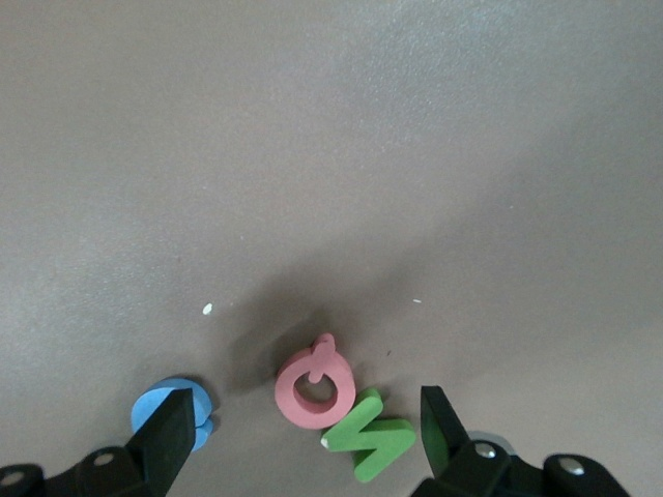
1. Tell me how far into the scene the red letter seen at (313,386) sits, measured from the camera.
17.1 centimetres
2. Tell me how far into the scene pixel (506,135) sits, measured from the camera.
15.4 centimetres
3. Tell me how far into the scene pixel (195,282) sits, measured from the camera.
16.3 centimetres
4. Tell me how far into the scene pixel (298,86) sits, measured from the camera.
15.0 centimetres
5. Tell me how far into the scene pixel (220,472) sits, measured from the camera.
17.8 centimetres
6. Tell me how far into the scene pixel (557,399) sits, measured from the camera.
17.4 centimetres
